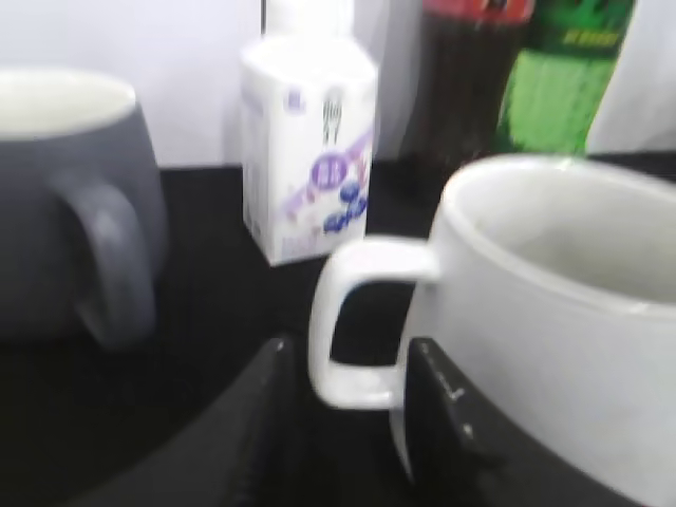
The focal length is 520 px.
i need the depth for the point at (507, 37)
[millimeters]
289
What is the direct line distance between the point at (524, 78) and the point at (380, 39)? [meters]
0.098
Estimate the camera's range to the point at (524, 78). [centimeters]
31.8
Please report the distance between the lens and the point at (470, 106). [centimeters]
30.7
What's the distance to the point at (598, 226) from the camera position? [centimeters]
17.4
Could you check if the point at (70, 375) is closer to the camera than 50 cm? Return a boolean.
true
